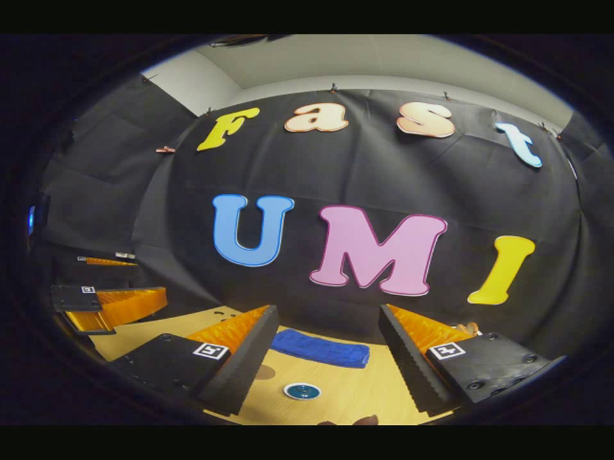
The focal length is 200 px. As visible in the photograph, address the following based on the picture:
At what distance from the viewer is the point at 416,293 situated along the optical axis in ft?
1.603

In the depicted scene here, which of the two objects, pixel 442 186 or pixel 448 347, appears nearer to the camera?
pixel 448 347

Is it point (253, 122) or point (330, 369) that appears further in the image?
point (253, 122)

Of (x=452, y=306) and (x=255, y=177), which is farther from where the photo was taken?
(x=255, y=177)

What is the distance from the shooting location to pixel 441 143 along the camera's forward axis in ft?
1.450

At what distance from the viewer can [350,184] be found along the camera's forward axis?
55.4 centimetres

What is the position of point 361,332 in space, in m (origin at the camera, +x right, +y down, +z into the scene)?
(0.176, 0.395, 0.553)

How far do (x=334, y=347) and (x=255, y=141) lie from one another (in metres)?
0.953

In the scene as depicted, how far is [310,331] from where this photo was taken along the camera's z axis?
24.21 inches

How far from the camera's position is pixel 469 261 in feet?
1.408

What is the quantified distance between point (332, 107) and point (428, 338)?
30.96 inches

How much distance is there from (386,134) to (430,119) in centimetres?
19.6

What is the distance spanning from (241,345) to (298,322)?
2.059ft

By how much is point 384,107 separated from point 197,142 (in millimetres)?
745

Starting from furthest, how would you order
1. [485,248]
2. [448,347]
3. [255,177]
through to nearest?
[255,177], [485,248], [448,347]

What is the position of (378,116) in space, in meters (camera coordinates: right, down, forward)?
(0.231, -0.463, 0.521)

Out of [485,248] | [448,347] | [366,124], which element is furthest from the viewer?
[366,124]

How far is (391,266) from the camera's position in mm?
516

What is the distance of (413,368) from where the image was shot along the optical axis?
53 millimetres

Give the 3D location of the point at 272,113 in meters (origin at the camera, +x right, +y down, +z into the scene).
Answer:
(-0.166, -0.577, 0.667)

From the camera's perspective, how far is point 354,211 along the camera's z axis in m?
0.549

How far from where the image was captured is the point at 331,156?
1.877 feet

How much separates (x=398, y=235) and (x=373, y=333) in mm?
384
